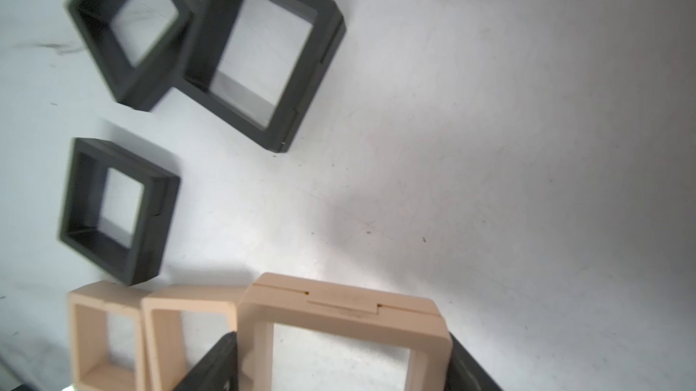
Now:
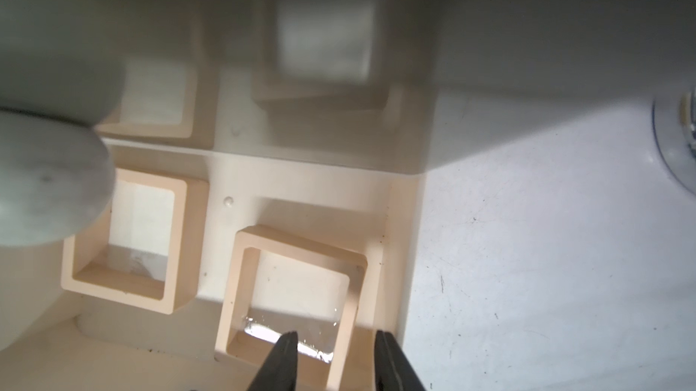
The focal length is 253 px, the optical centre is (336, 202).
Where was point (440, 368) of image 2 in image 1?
out of view
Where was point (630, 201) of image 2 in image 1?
out of view
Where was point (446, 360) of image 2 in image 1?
out of view
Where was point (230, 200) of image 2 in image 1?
out of view
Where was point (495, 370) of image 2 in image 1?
out of view
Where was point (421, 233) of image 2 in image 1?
out of view
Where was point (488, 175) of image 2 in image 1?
out of view
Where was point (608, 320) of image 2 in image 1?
out of view
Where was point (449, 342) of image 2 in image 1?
out of view
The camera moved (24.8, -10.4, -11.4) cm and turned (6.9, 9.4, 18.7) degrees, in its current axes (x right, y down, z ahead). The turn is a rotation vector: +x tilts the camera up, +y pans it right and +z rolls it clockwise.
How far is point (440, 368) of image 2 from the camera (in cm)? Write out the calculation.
Match in image 1: out of view, so can't triangulate
Estimated depth: about 22.2 cm
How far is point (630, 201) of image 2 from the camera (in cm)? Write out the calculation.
Match in image 1: out of view, so can't triangulate
Estimated depth: about 20.8 cm
